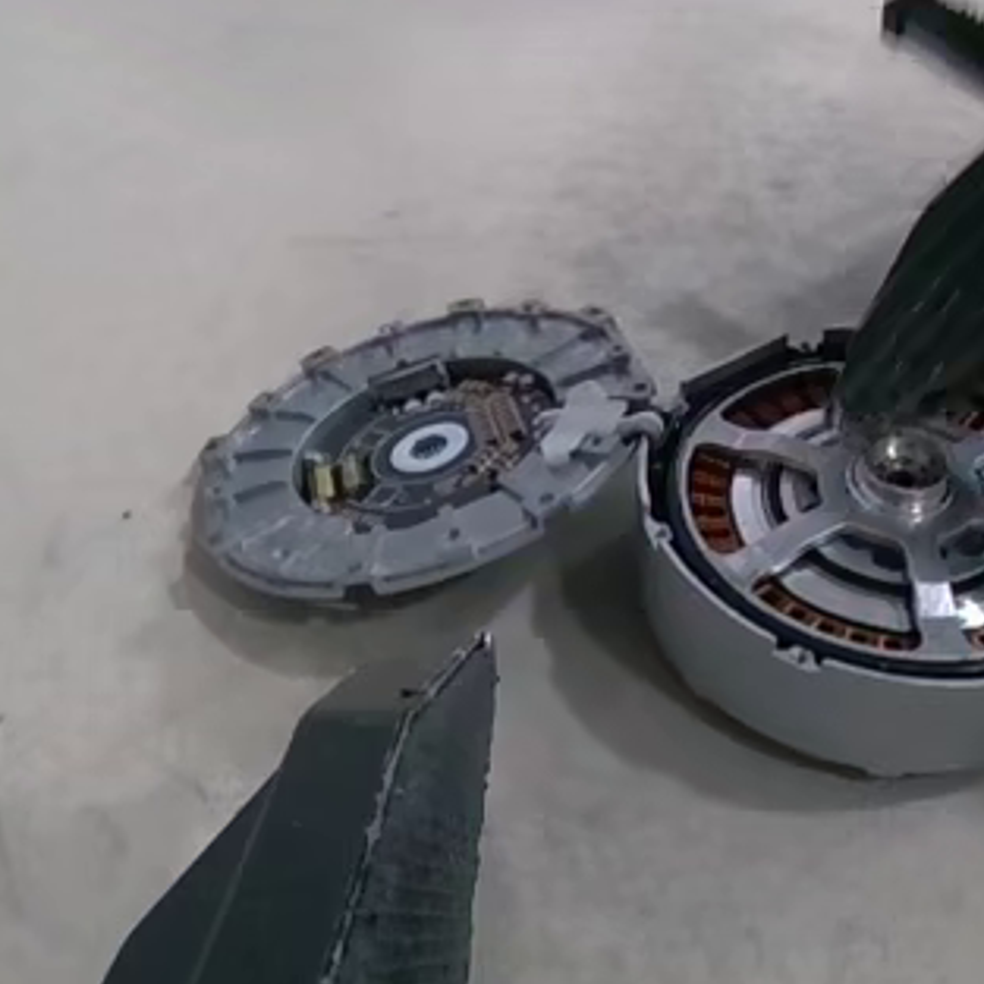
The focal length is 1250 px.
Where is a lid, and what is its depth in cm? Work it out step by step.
Pixel: (416, 454)
Edge pixels: (195, 534), (642, 372)
Size in the image = sqrt((642 - 195)**2 + (534 - 372)**2) = 475 px
Physical size ~ 8.4 cm
Distance = focal length * physical size / size in the image = 1250 * 8.4 / 475 = 22.1 cm
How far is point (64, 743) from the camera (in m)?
0.197
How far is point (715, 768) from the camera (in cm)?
19.4
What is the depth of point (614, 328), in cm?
23.6
